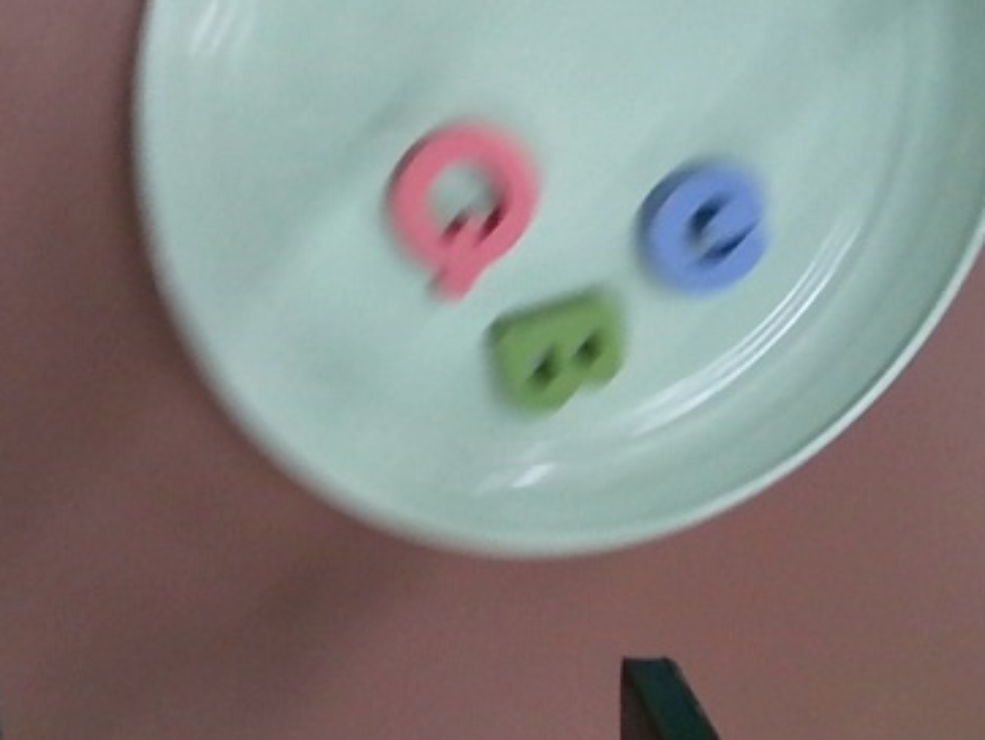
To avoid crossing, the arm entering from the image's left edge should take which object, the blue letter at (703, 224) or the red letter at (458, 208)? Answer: the red letter
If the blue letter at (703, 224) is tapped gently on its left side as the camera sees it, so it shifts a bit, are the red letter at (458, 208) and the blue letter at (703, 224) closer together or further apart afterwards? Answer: further apart
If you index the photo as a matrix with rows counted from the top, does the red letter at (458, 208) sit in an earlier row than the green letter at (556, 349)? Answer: yes
